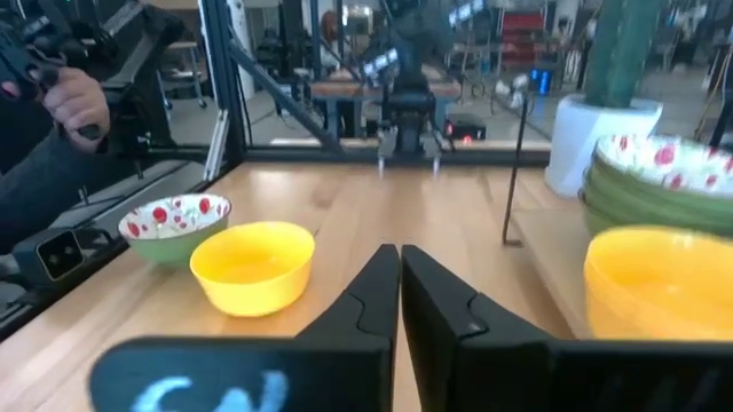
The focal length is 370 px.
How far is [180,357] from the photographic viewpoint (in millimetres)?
35

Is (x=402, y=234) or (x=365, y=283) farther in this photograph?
(x=402, y=234)

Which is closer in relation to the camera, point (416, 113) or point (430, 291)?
point (430, 291)

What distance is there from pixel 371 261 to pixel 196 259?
0.315 metres

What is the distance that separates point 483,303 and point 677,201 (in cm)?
28.9

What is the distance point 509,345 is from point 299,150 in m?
0.789

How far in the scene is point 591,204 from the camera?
1.069 feet

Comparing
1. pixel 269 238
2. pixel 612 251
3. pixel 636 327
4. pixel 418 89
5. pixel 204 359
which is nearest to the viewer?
pixel 204 359

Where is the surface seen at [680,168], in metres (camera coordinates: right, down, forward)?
(0.291, -0.034, 0.340)

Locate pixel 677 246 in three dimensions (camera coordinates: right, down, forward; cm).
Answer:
(22.4, 3.0, 26.5)

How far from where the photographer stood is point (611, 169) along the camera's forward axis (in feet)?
0.993

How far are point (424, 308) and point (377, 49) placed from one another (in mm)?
485

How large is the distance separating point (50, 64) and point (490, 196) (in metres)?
0.596

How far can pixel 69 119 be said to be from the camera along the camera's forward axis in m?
0.415

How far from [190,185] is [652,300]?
667 mm

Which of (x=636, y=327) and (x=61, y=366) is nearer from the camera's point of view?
(x=636, y=327)

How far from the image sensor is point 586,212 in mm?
334

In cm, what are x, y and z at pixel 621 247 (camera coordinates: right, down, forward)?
(18.7, 3.1, 26.9)

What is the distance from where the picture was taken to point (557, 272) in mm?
336

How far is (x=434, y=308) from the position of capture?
7.2 centimetres

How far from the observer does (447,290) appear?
75 mm

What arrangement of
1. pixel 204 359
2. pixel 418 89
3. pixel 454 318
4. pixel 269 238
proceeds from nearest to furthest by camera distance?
pixel 204 359 → pixel 454 318 → pixel 269 238 → pixel 418 89

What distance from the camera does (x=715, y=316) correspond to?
0.822 feet
